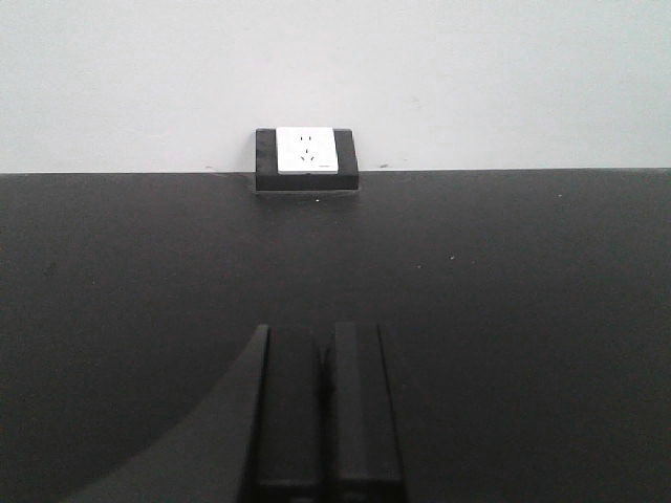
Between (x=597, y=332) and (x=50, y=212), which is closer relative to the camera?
(x=597, y=332)

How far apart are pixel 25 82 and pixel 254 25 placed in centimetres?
32.2

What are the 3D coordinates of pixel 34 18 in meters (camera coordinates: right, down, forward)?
(-0.380, -0.276, 0.683)

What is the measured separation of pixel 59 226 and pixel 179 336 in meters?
0.284

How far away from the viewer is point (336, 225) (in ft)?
2.067

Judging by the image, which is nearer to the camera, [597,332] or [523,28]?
[597,332]

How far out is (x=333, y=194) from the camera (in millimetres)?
731

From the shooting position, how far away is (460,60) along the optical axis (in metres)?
0.779

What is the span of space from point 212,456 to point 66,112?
0.778 meters

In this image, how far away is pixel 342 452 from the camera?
0.267ft

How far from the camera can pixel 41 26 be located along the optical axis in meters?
0.689

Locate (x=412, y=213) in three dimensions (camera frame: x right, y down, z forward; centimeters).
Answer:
(11.5, -2.0, 67.4)

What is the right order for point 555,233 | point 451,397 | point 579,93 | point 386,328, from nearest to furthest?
point 451,397, point 386,328, point 555,233, point 579,93

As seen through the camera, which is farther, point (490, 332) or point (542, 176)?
point (542, 176)

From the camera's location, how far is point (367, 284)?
1.646ft

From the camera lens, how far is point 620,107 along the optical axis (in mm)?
845

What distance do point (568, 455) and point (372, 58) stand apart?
593mm

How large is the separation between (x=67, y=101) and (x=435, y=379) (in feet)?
2.087

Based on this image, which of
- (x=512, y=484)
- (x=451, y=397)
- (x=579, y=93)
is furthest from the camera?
(x=579, y=93)

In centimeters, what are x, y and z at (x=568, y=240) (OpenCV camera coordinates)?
(28.6, 1.4, 61.2)

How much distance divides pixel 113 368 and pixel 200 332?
70 millimetres

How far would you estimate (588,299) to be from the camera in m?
0.491

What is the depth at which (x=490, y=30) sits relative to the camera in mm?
765
